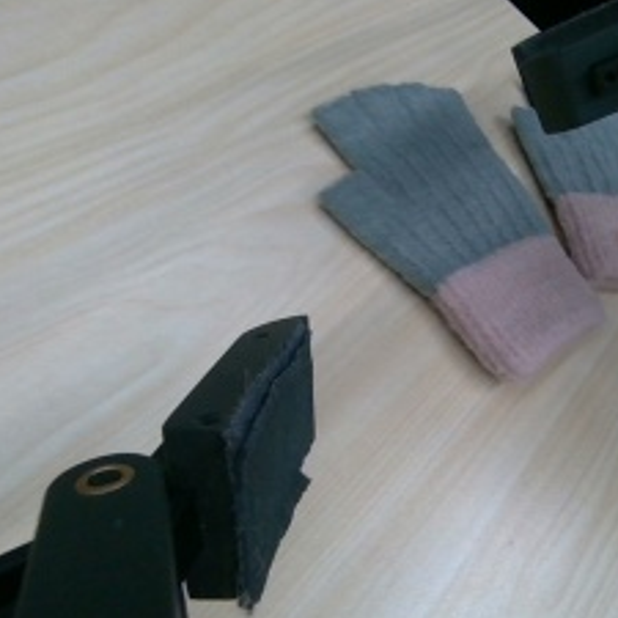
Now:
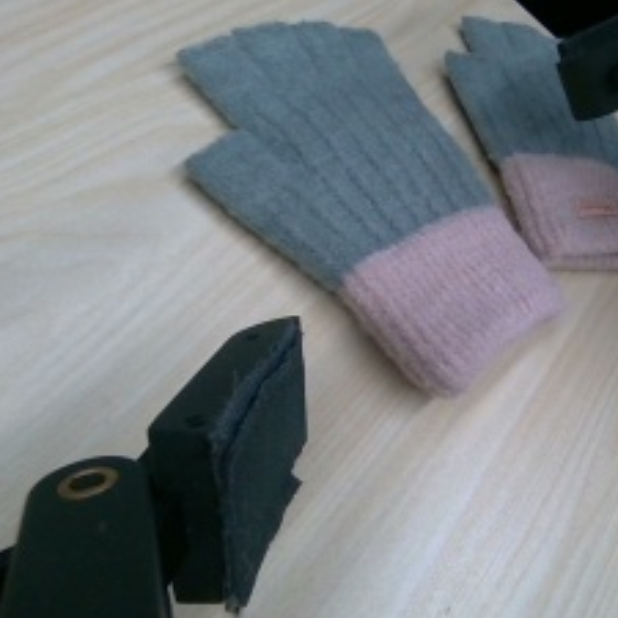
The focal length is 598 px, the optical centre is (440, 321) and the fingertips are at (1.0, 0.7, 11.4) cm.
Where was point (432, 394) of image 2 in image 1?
[503, 379]
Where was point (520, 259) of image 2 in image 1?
[571, 278]
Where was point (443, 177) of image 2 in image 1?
[511, 210]
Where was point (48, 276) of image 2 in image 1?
[227, 275]
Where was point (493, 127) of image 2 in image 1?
[550, 170]
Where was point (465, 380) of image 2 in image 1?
[529, 369]
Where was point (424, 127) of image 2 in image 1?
[496, 169]
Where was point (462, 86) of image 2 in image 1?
[525, 135]
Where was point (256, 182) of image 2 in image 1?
[371, 211]
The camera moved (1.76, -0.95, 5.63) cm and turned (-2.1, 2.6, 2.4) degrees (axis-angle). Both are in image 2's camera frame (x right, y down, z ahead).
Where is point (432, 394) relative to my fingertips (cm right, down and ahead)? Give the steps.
In image 1: (503, 379)
Lens distortion: small
Without the rotation = (503, 379) rotated by (2.1, -2.6, -2.4) degrees = (477, 355)
Disparity in x = 477 - 432 = 45 px
Pixels from centre = 477 - 440 = 37 px
Depth = (focal length · move right - pixels from centre · move ahead) / disparity = (598 · 1.76 - 37 · 5.63) / 45 = (1052.48 - 208.31) / 45 = 844.17 / 45 = 18.8 cm
Right of the camera = (x - centre x) · depth / focal length = (432 - 440) · 18.8 / 598 = -0.3 cm
Down from the camera = (y - centre y) · depth / focal length = (394 - 321) · 18.8 / 598 = 2.3 cm
From the fingertips = (right, down, depth) - fingertips = (-0.3, 2.3, 18.8) - (1.0, 0.7, 11.4) = (-1.3, 1.6, 7.4) cm
Is that point where the fingertips would close? no
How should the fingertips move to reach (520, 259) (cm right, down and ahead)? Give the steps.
In image 1: (571, 278)
Lens distortion: small
Without the rotation = (571, 278) rotated by (2.1, -2.6, -2.4) degrees = (541, 252)
Disparity in x = 541 - 520 = 21 px
Pixels from centre = 541 - 440 = 101 px
Depth = (focal length · move right - pixels from centre · move ahead) / disparity = (598 · 1.76 - 101 · 5.63) / 21 = (1052.48 - 568.63) / 21 = 483.85 / 21 = 23.0 cm
Right of the camera = (x - centre x) · depth / focal length = (520 - 440) · 23.0 / 598 = 3.1 cm
Down from the camera = (y - centre y) · depth / focal length = (259 - 321) · 23.0 / 598 = -2.4 cm
From the fingertips = (right, down, depth) - fingertips = (3.1, -2.4, 23.0) - (1.0, 0.7, 11.4) = (2.1, -3.1, 11.6) cm
Is that point where the fingertips would close? no
